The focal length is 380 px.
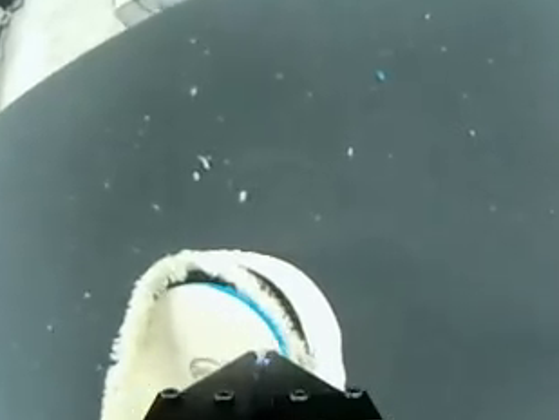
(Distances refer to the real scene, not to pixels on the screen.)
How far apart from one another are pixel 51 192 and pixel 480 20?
249mm

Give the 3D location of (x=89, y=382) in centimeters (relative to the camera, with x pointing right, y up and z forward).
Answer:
(-10.4, -9.5, 17.6)

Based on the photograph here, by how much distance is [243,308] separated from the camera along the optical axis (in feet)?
0.367

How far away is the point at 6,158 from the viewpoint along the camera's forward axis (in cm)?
21.9

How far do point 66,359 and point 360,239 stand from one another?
0.571 ft

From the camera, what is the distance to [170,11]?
0.192 metres

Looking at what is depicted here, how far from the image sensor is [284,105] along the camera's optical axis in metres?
0.165

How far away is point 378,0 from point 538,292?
14.7 centimetres

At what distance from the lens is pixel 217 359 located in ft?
0.368

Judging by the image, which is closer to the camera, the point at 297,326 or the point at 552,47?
the point at 297,326

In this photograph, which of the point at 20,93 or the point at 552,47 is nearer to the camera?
the point at 552,47

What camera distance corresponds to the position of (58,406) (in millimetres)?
182

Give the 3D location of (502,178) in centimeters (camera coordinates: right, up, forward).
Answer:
(9.1, 1.3, 13.7)

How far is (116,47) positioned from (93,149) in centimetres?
6.4

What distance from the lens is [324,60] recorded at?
0.163 metres

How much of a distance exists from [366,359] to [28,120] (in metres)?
0.252

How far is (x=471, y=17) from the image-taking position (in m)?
0.147

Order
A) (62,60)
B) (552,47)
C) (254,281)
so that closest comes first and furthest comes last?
1. (254,281)
2. (552,47)
3. (62,60)

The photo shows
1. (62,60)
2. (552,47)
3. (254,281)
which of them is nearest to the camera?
(254,281)

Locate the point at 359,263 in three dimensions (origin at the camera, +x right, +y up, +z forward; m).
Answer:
(0.032, -0.021, 0.148)

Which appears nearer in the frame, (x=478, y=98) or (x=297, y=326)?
(x=297, y=326)

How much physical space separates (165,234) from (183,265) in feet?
0.215

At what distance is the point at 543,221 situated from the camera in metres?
0.130
